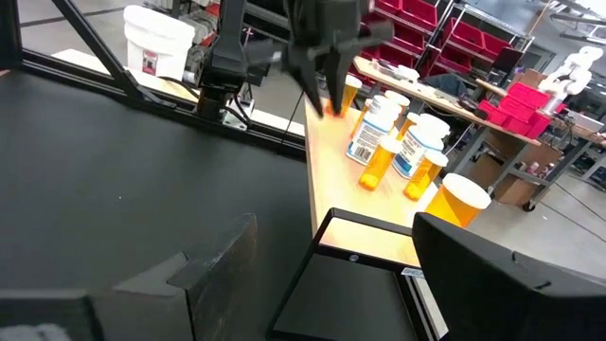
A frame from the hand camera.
Measured at the fingertips, my distance to the white cap at pixel (461, 188) is 0.232 metres.
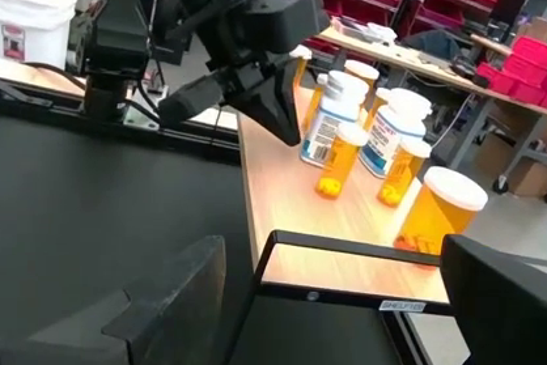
Measured at the fingertips, my distance to the white cap at pixel (450, 185) is 0.220 metres.
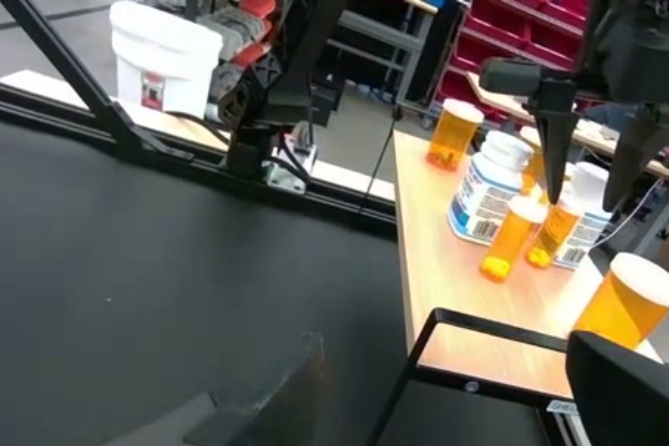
Measured at the fingertips, my distance to the bottle at pixel (492, 182) is 0.280 metres.
